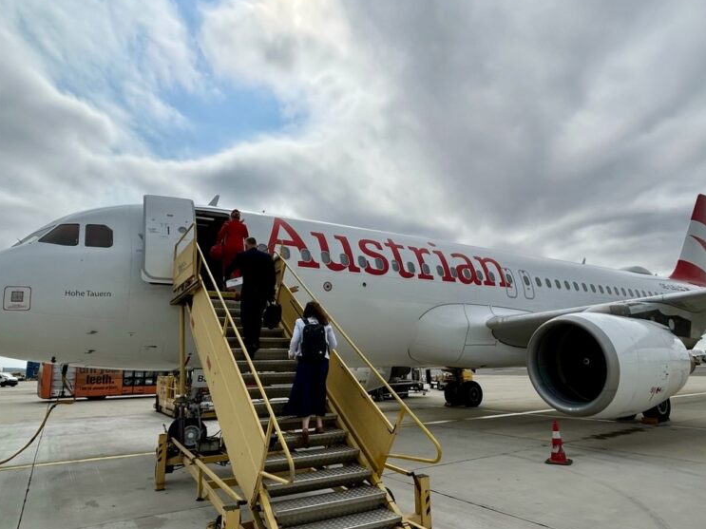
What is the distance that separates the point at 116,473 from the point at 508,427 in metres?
6.86

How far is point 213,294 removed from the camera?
6951mm

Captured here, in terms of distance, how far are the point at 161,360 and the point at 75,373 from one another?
1756 centimetres

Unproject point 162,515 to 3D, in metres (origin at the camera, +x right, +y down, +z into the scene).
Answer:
(-1.74, 2.32, 4.96)

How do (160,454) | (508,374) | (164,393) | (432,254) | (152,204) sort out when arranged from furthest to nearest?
1. (508,374)
2. (164,393)
3. (432,254)
4. (152,204)
5. (160,454)

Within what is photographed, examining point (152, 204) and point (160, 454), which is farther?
point (152, 204)

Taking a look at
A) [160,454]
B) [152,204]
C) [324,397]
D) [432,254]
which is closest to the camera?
[324,397]

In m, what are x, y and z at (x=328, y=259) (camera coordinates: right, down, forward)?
(-0.39, -0.08, 8.58)

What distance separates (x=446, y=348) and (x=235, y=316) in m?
4.74

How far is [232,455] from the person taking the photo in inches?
167

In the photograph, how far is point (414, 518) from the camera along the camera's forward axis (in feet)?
12.9

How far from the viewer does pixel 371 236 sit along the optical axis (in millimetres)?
9672

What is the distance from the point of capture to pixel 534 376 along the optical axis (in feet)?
25.9

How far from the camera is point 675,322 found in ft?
29.6

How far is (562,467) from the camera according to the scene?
20.9 ft

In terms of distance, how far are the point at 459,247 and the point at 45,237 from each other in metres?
7.50

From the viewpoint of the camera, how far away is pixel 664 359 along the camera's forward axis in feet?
24.8

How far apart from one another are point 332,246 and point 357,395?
4.38 meters

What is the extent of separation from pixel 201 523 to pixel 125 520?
2.37 feet

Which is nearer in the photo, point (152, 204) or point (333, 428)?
point (333, 428)

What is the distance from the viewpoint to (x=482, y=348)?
10.1 m

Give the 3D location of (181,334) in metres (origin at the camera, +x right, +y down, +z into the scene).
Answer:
(-2.09, 0.87, 6.58)
